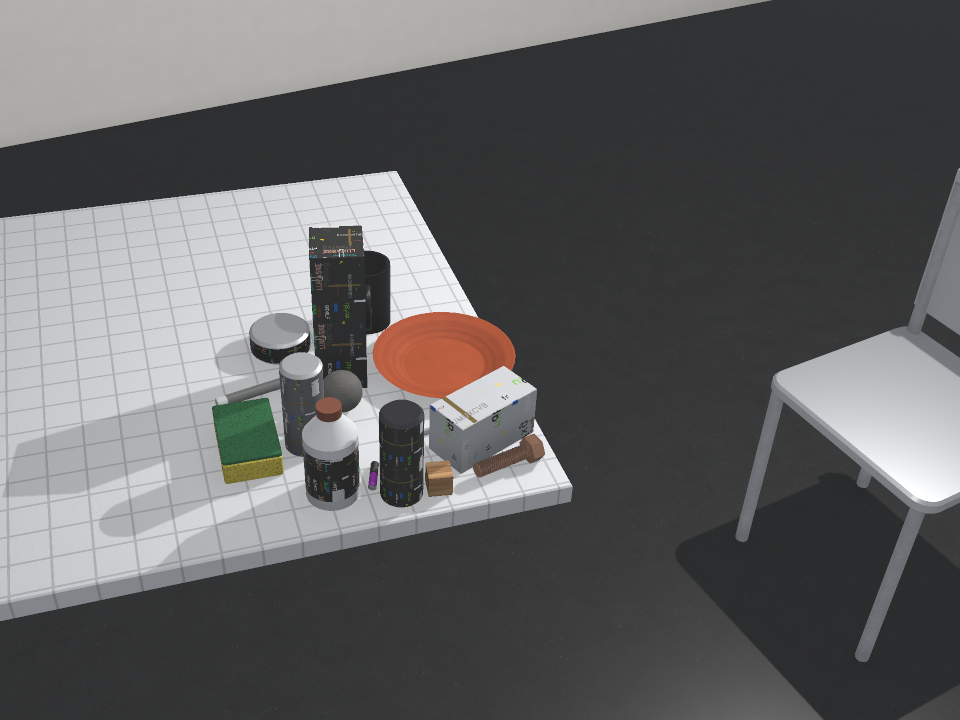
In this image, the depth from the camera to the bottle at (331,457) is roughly 1.34 meters.
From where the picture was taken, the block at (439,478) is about 1.41 meters away.
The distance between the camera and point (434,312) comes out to 1.70 meters.
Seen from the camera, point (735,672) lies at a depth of 2.33 meters.
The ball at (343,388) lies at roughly 1.51 meters from the camera.
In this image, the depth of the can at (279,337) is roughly 1.61 meters.
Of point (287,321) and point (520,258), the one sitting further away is point (520,258).
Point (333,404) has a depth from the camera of 1.34 meters.
